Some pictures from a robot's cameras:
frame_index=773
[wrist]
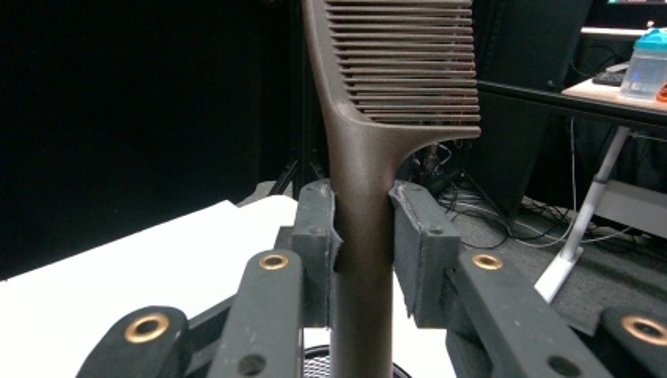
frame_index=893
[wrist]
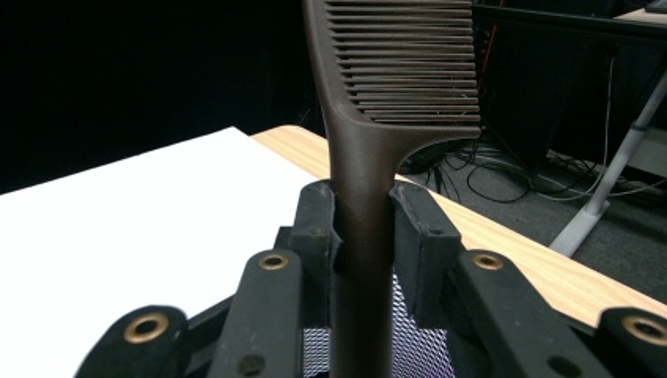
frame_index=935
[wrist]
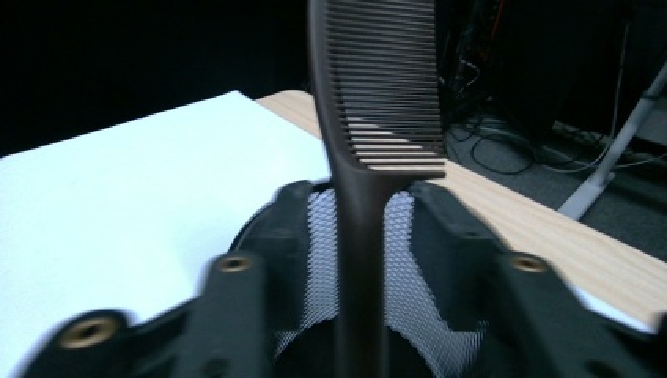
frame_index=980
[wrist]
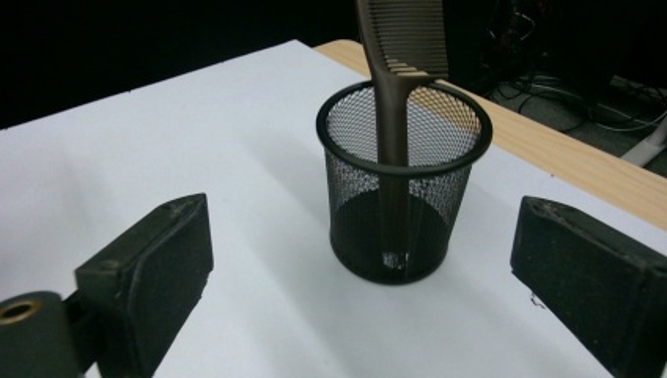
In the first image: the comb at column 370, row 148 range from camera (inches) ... 4
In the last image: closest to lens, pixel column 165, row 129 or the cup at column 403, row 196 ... cup at column 403, row 196
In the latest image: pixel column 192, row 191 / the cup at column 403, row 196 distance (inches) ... 8
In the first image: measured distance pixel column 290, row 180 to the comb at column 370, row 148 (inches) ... 56
